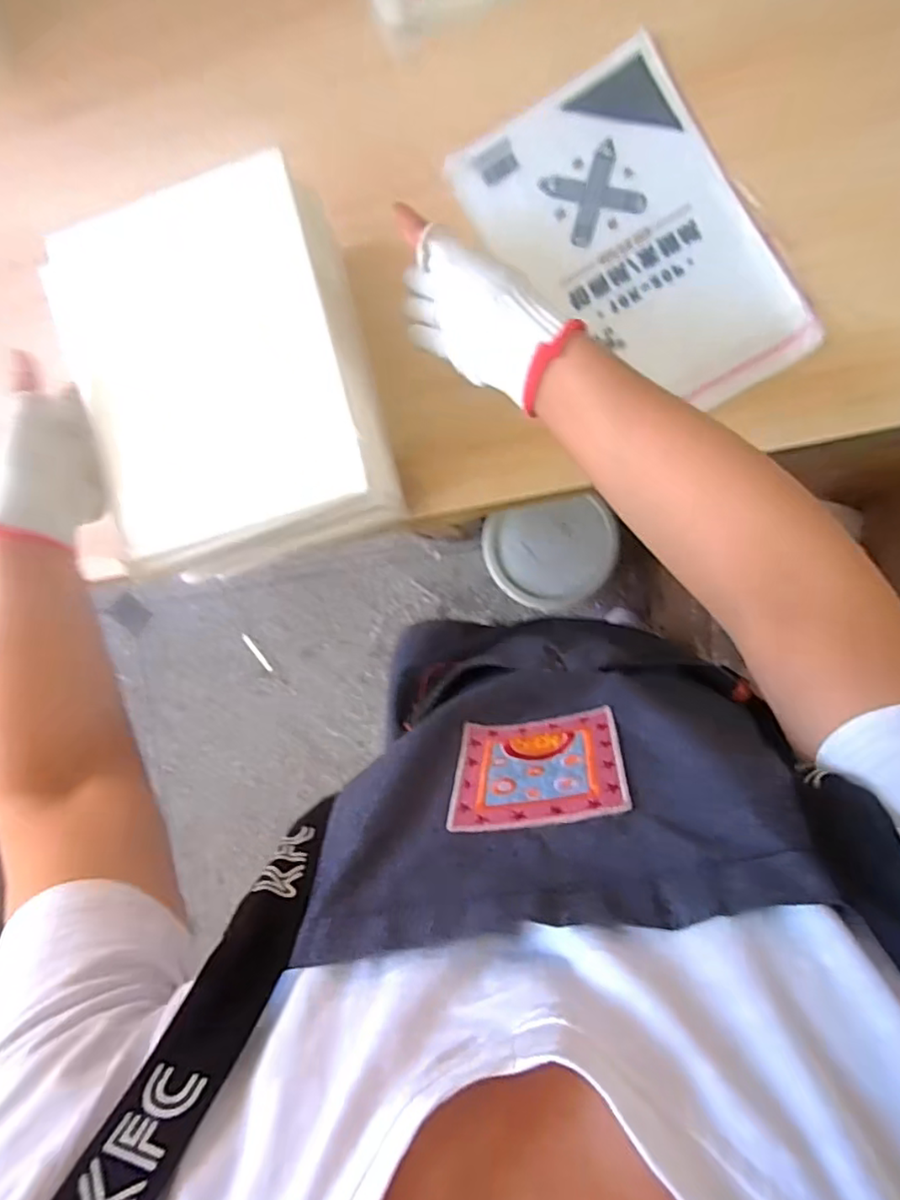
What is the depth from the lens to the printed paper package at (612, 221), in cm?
53.5
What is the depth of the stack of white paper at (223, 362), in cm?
47.4
